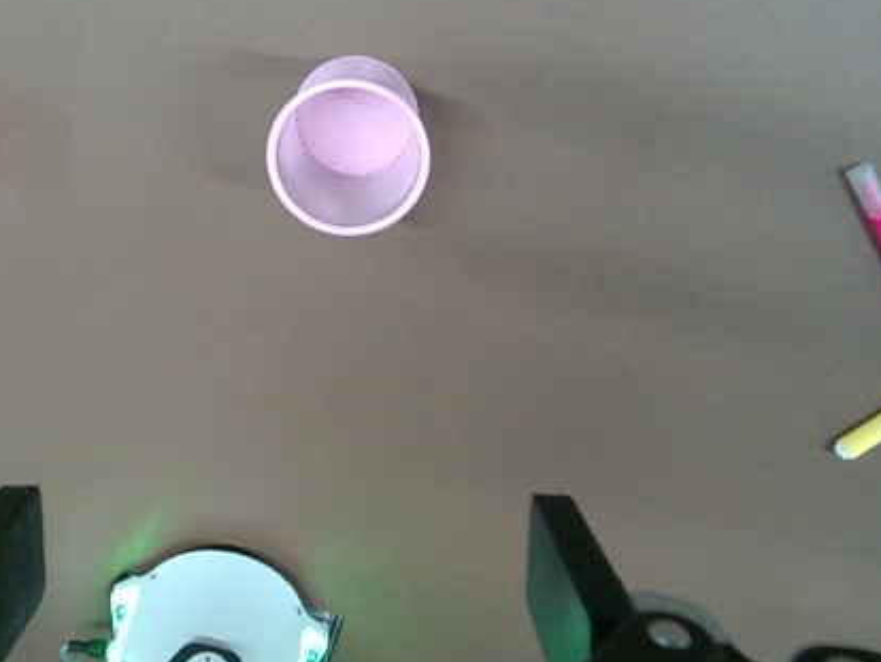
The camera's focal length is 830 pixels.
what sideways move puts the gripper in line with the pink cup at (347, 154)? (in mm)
right: 16 millimetres

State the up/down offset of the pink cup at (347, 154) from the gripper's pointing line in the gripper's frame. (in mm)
up: 80 millimetres

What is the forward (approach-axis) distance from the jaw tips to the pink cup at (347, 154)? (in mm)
385 millimetres

